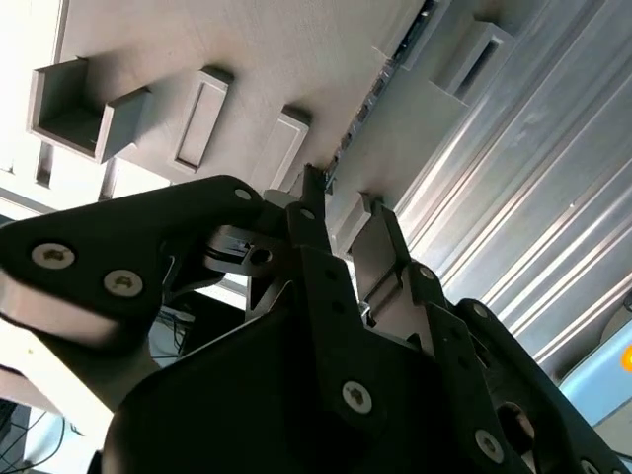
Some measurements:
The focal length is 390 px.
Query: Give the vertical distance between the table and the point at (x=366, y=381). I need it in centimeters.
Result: 17.8 cm
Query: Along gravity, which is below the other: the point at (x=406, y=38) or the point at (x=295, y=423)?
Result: the point at (x=406, y=38)
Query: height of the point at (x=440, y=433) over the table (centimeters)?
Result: 18.2 cm
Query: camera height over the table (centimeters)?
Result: 22.4 cm
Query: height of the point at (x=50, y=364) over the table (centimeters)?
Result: 17.8 cm
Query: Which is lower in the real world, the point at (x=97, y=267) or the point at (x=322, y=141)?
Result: the point at (x=322, y=141)
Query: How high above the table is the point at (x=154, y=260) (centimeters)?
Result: 15.9 cm
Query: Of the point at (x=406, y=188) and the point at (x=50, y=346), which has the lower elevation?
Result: the point at (x=406, y=188)
